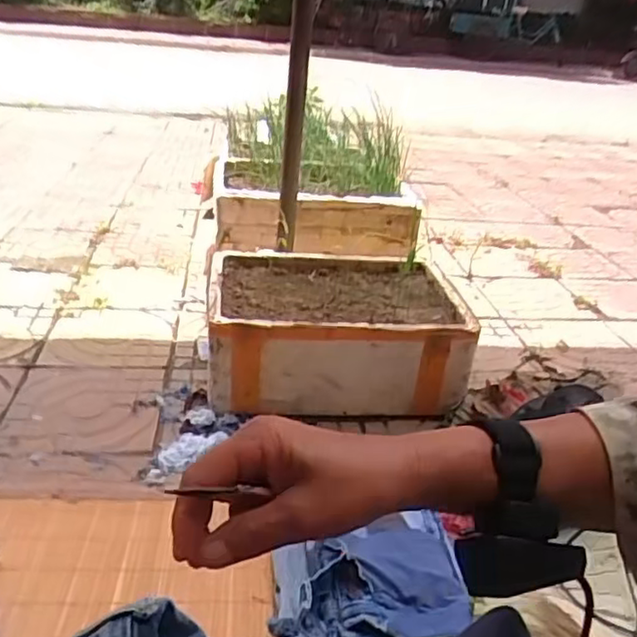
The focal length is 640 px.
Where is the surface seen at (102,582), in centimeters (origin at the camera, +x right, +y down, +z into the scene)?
(-31.2, 38.1, 93.0)

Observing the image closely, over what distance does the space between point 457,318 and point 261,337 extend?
0.42m

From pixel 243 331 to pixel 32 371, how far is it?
53.6 cm

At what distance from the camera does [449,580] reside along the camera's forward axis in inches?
31.43

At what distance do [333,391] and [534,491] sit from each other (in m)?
0.95

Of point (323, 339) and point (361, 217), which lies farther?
point (361, 217)

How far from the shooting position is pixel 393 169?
1844 millimetres

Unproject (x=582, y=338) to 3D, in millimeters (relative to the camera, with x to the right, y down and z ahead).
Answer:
(724, 54, 1766)

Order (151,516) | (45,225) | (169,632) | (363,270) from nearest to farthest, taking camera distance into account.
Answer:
1. (169,632)
2. (151,516)
3. (363,270)
4. (45,225)

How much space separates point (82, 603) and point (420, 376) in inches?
28.73

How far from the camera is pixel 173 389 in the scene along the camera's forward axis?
1.40m

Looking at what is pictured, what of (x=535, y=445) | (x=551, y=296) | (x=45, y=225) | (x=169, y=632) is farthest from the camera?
(x=45, y=225)

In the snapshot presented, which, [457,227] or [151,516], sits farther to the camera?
[457,227]

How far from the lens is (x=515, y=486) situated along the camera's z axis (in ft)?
1.16

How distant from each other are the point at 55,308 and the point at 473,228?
63.42 inches

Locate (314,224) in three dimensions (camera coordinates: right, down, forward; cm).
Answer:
(-1.0, -25.8, 176.1)

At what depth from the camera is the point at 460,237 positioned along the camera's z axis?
8.019 feet

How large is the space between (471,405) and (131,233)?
1452mm

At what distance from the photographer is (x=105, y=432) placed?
1250 mm

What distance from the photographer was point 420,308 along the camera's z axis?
1.46m

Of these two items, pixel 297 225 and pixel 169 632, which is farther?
pixel 297 225

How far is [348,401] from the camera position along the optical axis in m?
1.32

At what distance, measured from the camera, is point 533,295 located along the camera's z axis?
79.65 inches
